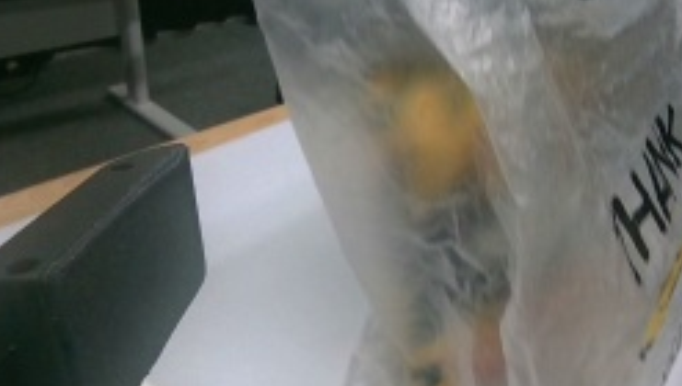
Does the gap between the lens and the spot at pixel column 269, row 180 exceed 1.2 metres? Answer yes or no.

No.

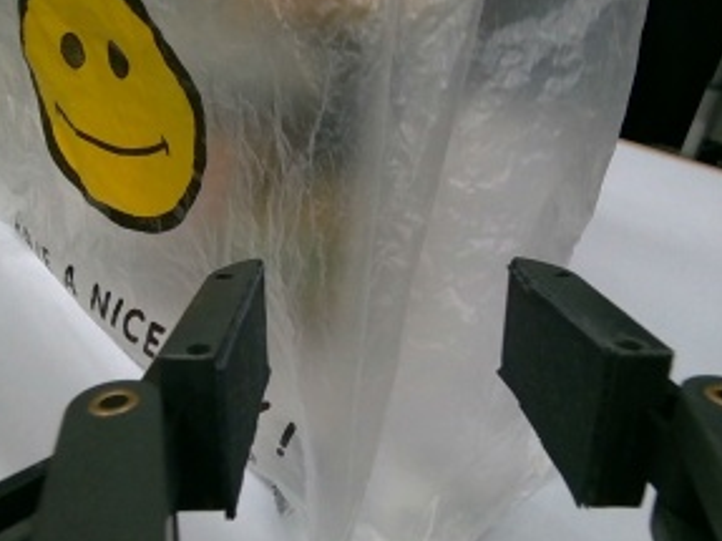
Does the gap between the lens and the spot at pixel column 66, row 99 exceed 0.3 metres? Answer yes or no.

No.

